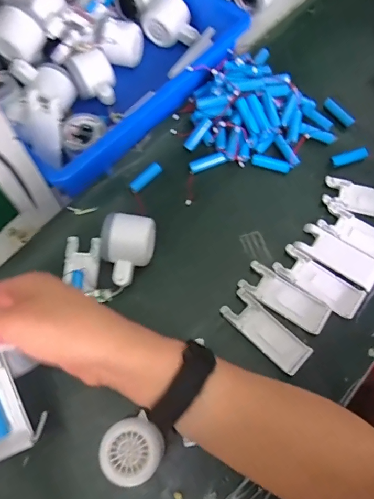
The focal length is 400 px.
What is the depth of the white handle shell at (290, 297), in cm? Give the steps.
Edges: (242, 279), (321, 330)
Physical span ≈ 11.0 cm
Span in the image = √((321 − 242)² + (330 − 279)²) = 94 px
Depth = focal length × physical span ÷ span in the image = 400 × 11.0 ÷ 94 = 46.8 cm
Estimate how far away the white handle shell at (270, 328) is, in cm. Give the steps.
Edges: (224, 305), (298, 370)
Physical span ≈ 11.2 cm
Span in the image = √((298 − 224)² + (370 − 305)²) = 98 px
Depth = focal length × physical span ÷ span in the image = 400 × 11.2 ÷ 98 = 45.7 cm
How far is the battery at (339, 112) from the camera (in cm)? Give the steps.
Edges: (324, 100), (352, 125)
Physical span ≈ 5.2 cm
Span in the image = √((352 − 324)² + (125 − 100)²) = 38 px
Depth = focal length × physical span ÷ span in the image = 400 × 5.2 ÷ 38 = 54.7 cm
